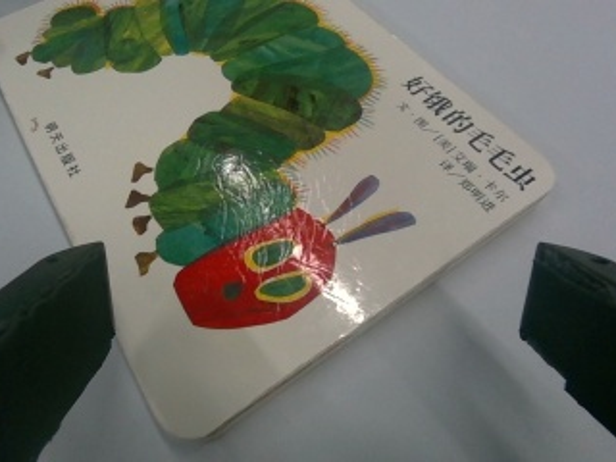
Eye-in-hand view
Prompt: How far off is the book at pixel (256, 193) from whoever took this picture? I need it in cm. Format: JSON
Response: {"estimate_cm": 12.7}

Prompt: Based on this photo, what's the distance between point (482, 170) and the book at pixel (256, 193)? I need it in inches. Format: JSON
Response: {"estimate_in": 2.7}

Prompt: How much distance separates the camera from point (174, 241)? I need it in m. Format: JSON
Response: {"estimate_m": 0.120}

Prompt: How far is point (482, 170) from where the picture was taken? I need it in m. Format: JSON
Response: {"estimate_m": 0.132}

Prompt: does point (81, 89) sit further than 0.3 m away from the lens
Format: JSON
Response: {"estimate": false}

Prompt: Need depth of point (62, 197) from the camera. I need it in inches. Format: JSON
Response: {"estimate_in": 5.0}

